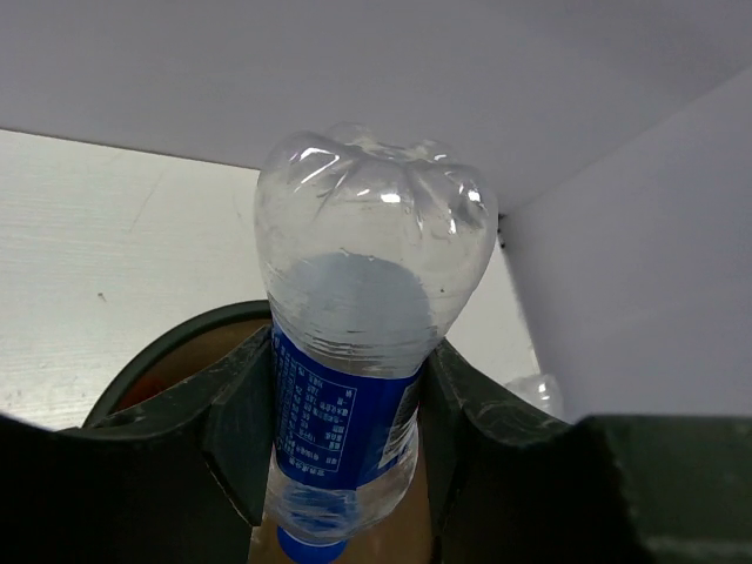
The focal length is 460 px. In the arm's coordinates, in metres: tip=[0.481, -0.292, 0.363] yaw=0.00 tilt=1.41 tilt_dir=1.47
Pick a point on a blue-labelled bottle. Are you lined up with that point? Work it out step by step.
Blue-labelled bottle: at (377, 234)
Going straight down, the gripper lands at: (350, 338)
Error right in the image ~ -0.019 m (as if seen from straight overhead; perspective puts the point's pixel right of the landing spot)
Error up in the image ~ 0.008 m
Image right, in the arm's axes = (cos(yaw), sin(yaw)) = (cos(0.00), sin(0.00)) = (1.000, 0.000)
Image up, in the arm's axes = (-sin(yaw), cos(yaw)) = (0.000, 1.000)
Move = error right * image right + error up * image up = -0.019 * (1.000, 0.000) + 0.008 * (0.000, 1.000) = (-0.019, 0.008) m
Goal = tip + move = (0.481, -0.292) + (-0.019, 0.008) = (0.462, -0.284) m
Length of the move = sqrt((-0.019)**2 + 0.008**2) = 0.021 m
Lined up (within 0.02 m)? 0.021 >= 0.02, so no
